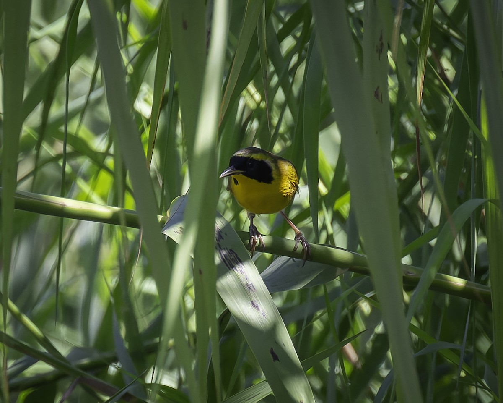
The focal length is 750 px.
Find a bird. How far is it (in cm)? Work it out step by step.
Pixel: (264, 189)
Endpoints: (244, 148), (304, 262)
Size in the image = √((304 − 244)² + (262 − 148)²) = 129 px
Actual size ≈ 8.6 cm
Distance from the camera = focal length × actual size ÷ size in the image = 750 × 8.6 ÷ 129 = 50.0 cm
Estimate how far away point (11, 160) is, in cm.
24.3
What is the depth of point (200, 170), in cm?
22.2
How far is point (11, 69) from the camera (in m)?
0.238
